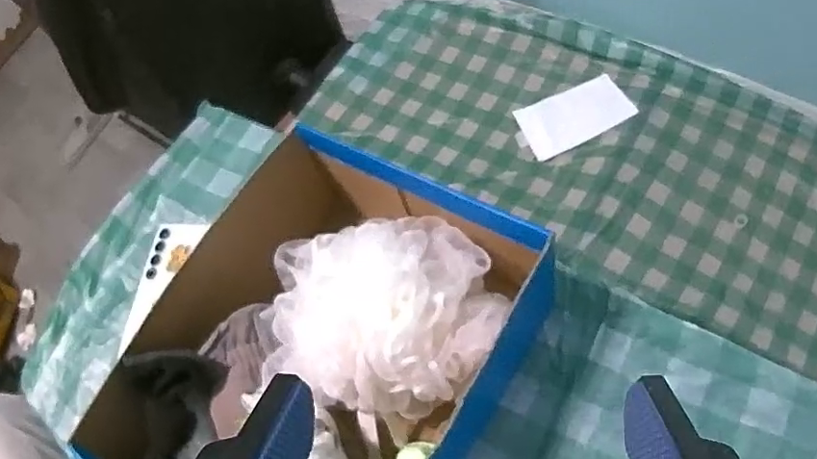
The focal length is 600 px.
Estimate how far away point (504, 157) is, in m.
0.97
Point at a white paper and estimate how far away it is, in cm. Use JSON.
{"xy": [574, 115], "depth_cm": 97.1}
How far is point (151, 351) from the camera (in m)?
0.39
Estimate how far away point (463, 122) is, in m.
1.02
